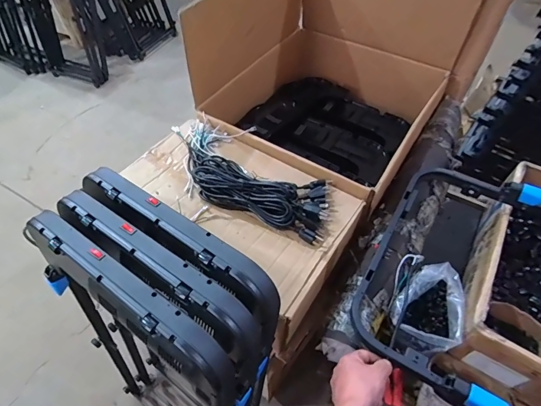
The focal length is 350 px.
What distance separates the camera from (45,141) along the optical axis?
230.4 centimetres

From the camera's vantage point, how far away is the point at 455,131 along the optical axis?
103.1cm

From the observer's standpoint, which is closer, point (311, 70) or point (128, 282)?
point (128, 282)

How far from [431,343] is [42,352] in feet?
4.851

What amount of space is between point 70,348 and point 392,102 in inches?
63.21

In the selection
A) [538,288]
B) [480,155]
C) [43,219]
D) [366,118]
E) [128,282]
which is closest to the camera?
[128,282]

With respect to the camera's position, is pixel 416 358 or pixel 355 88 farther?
pixel 355 88

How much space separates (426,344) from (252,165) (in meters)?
0.569

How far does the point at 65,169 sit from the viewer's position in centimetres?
211.7

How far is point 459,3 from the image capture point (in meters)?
0.968

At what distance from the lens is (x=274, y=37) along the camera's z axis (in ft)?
3.910

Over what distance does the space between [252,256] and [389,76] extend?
830mm

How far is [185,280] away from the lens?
0.534m

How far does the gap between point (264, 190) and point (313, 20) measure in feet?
2.553

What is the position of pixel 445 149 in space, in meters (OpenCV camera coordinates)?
(0.479, -0.147, 0.988)

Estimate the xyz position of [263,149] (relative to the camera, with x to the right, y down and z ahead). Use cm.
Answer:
(-2.0, -13.7, 89.3)

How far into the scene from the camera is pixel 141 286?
0.532m

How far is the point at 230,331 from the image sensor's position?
51.1cm

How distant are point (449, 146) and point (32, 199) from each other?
2.164 m

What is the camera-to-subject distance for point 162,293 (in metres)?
0.529

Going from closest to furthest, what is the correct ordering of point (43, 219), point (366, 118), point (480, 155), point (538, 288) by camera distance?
point (43, 219), point (538, 288), point (366, 118), point (480, 155)

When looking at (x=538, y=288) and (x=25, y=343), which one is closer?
(x=538, y=288)

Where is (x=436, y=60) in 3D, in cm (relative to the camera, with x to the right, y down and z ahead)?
(51.8, -44.6, 112.4)
